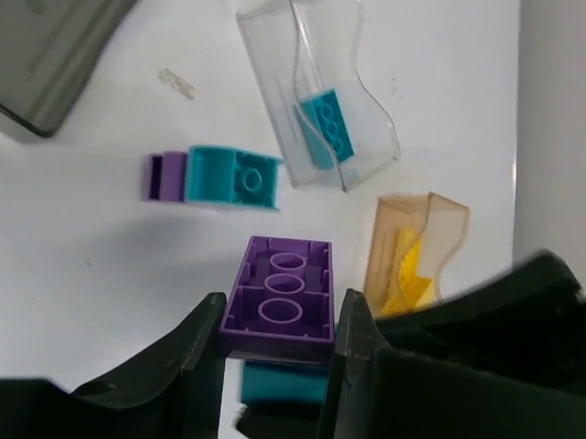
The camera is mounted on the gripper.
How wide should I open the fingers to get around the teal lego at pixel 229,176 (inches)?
Around 1.2 inches, I'd say.

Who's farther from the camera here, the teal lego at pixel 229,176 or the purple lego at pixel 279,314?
The teal lego is the more distant one.

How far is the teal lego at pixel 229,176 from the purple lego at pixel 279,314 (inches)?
About 5.2 inches apart.

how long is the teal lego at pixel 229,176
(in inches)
It measures roughly 2.1 inches.

